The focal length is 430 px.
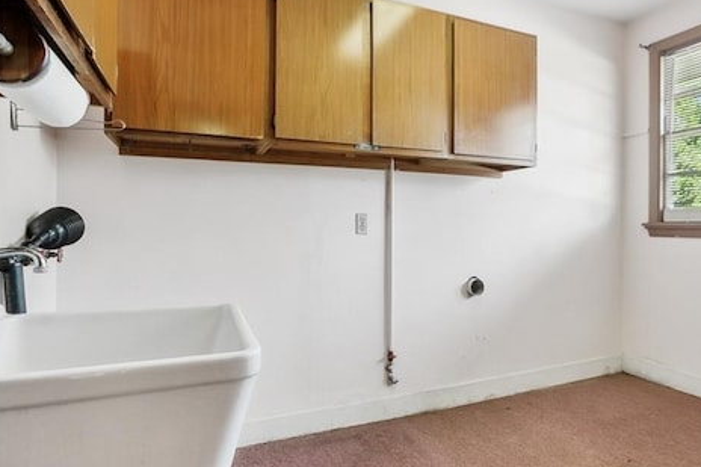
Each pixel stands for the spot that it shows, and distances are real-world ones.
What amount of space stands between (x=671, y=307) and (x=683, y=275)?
238 mm

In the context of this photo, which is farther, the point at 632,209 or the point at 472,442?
the point at 632,209

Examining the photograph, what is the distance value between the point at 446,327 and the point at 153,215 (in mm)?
1686

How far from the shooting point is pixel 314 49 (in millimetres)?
1915

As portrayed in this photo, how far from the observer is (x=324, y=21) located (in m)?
1.93

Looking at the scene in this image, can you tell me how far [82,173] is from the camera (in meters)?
1.93

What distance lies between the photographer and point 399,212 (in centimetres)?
243

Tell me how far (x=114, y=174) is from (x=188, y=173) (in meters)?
0.30

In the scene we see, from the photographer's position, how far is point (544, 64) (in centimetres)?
282

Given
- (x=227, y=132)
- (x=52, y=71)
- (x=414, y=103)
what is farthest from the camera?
(x=414, y=103)

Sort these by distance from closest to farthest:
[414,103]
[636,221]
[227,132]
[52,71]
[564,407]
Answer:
[52,71] < [227,132] < [414,103] < [564,407] < [636,221]

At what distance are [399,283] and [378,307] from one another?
18 cm

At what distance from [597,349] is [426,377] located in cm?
145

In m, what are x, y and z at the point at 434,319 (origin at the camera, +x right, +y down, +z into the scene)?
(0.50, 0.51, 2.52)

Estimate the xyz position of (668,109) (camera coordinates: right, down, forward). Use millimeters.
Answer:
(2249, -874, 2867)

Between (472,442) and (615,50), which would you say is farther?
(615,50)

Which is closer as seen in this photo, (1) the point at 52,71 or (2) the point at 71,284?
(1) the point at 52,71

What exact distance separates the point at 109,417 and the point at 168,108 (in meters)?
1.32

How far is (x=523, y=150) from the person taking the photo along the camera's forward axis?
7.68 ft

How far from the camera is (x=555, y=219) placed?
2.85 metres

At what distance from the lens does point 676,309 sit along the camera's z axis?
2767 millimetres

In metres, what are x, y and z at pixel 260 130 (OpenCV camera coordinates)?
(-0.37, -0.43, 1.82)

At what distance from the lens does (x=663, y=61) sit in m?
2.89
